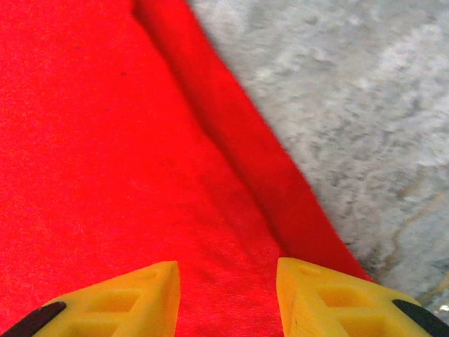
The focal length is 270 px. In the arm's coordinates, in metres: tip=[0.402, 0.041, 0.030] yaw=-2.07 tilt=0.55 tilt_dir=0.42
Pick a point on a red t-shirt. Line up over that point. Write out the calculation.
Red t-shirt: at (105, 140)
Spot straight below the gripper: (244, 256)
Gap right in the picture ≈ -0.068 m
Gap up in the picture ≈ 0.045 m
Picture right, in the arm's axes = (cos(yaw), sin(yaw)) = (cos(-2.07), sin(-2.07)) = (-0.479, -0.878)
Picture up, in the arm's axes = (-sin(yaw), cos(yaw)) = (0.878, -0.479)
Move = gap right × picture right + gap up × picture up = -0.068 × (-0.479, -0.878) + 0.045 × (0.878, -0.479) = (0.072, 0.038) m
Target = tip + move = (0.402, 0.041) + (0.072, 0.038) = (0.474, 0.079) m
Length of the move = √(0.072² + 0.038²) = 0.081 m
Lined up before moving (within 0.02 m)? 0.081 ≥ 0.02, so no
